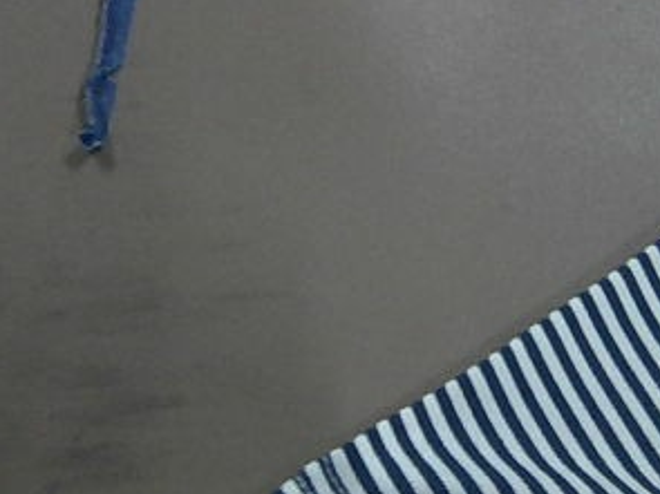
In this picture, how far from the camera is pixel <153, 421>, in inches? Looks like 9.2 inches.
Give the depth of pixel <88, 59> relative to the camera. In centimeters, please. It's 25.8 centimeters away.
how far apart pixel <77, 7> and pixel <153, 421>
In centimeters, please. Around 10.7 centimeters.
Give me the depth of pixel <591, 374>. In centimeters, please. Its depth is about 25.0 centimeters.
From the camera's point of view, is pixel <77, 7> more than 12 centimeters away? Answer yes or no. yes
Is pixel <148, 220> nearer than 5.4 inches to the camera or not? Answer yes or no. no
